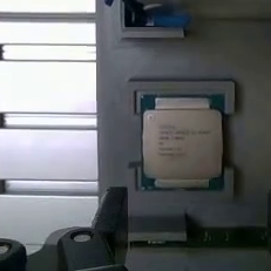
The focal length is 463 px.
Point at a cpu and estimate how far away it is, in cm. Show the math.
Pixel: (183, 143)
Opposite edges: (182, 98), (182, 188)
Size in pixels = 188 − 98 = 90 px
Physical size ≈ 4.8 cm
Distance = focal length × physical size / size in pixels = 463 × 4.8 / 90 = 24.7 cm
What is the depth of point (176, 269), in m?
0.260
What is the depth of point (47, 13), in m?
0.258
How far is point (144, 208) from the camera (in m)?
0.255
